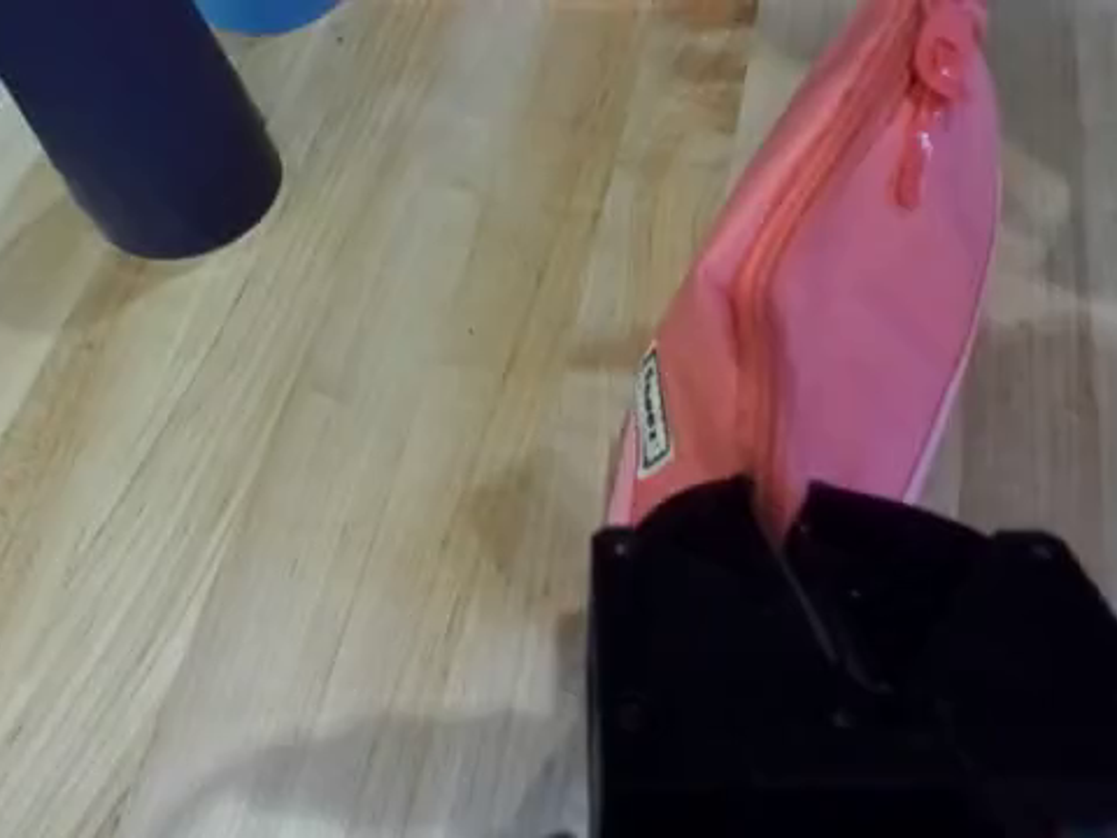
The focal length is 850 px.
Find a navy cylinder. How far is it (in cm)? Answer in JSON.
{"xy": [115, 66], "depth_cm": 26.1}
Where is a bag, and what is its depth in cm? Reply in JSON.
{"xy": [759, 408], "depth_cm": 19.4}
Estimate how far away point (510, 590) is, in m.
0.27
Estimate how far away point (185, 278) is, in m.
0.32
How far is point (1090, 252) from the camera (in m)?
0.32
